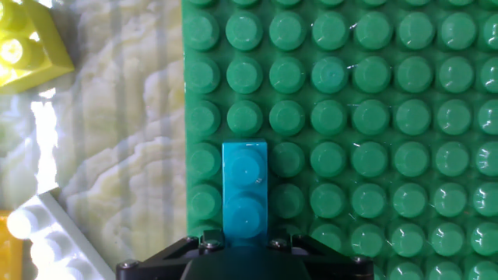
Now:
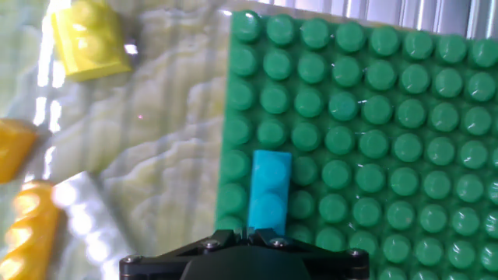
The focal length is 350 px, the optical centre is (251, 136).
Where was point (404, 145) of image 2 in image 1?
[408, 114]
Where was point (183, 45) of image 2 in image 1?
[127, 30]
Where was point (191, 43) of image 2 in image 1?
[137, 27]
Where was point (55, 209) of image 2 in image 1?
[16, 239]
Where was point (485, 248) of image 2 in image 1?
out of view
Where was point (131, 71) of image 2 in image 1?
[74, 71]
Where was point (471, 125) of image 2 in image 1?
[490, 81]
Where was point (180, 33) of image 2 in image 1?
[122, 17]
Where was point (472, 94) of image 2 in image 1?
[489, 42]
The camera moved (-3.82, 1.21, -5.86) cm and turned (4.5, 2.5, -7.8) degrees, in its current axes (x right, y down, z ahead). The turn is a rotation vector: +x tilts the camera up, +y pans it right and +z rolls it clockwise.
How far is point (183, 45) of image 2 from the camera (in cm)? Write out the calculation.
Same point in image 1: (127, 30)
Lens distortion: small
With the camera's turn undone = (127, 30) rotated by (-4.5, -2.5, 7.8) degrees = (126, 41)
Disparity in x = 126 - 183 = -57 px
Pixels from centre = 126 - 251 = -125 px
Depth = (focal length × move right - pixels from centre × move ahead) / disparity = (350 × (-3.82) - (-125) × (-5.86)) / (-57) = (-1337 - 732.5) / (-57) = -2069.5 / (-57) = 36.3 cm
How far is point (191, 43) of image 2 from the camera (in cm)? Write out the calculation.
Same point in image 1: (137, 27)
Lens distortion: small
With the camera's turn undone = (137, 27) rotated by (-4.5, -2.5, 7.8) degrees = (137, 40)
Disparity in x = 137 - 191 = -54 px
Pixels from centre = 137 - 251 = -114 px
Depth = (focal length × move right - pixels from centre × move ahead) / disparity = (350 × (-3.82) - (-114) × (-5.86)) / (-54) = (-1337 - 668.04) / (-54) = -2005.04 / (-54) = 37.1 cm
